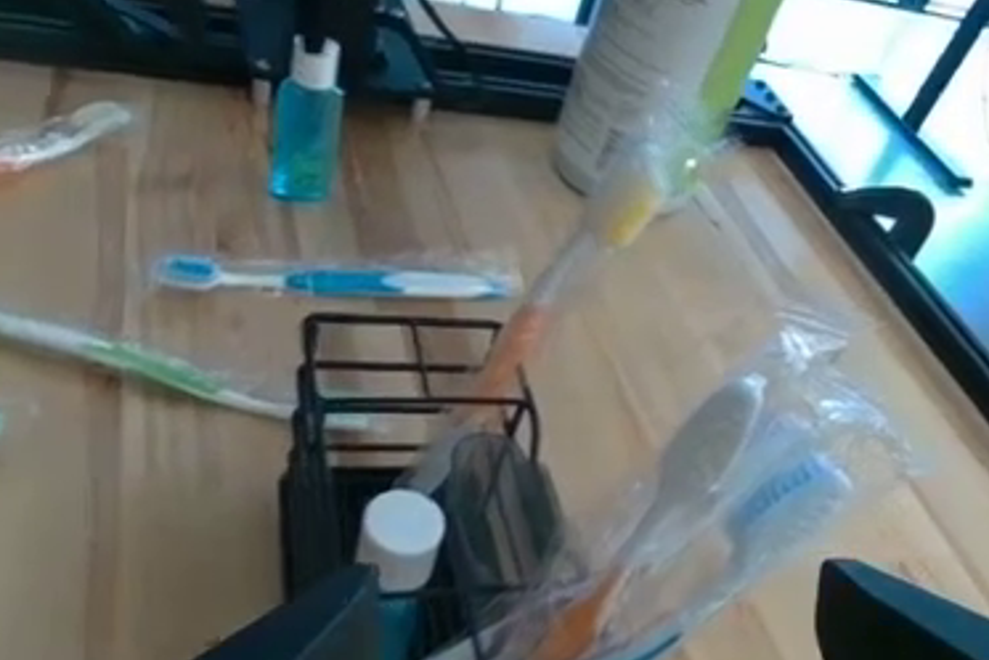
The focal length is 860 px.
> Check the distance from my fingertips to the small blue bottle at x=308, y=99. (in centimetres) No need to be exact. Answer in a sentence.
Distance is 42 centimeters.
